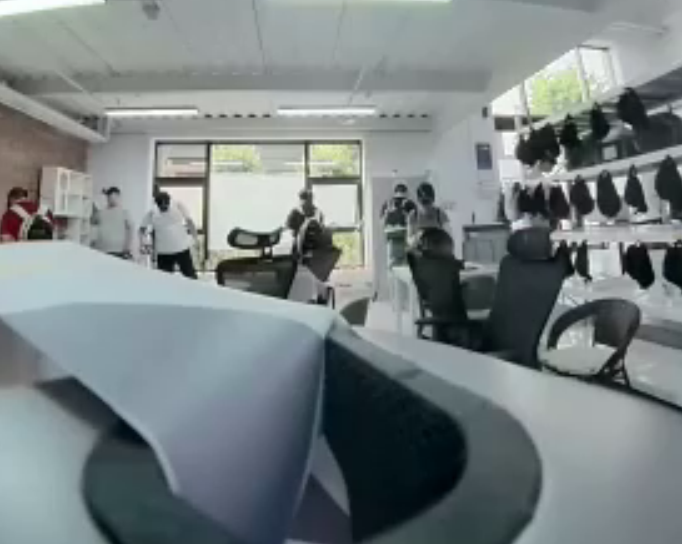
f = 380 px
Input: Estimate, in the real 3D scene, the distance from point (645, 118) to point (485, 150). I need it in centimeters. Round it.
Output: 406
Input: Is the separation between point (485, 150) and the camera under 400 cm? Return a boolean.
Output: false
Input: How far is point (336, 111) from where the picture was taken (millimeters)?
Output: 4278
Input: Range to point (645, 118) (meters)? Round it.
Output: 1.59
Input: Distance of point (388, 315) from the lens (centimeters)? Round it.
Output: 485
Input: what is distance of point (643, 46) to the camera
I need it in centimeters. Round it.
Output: 533
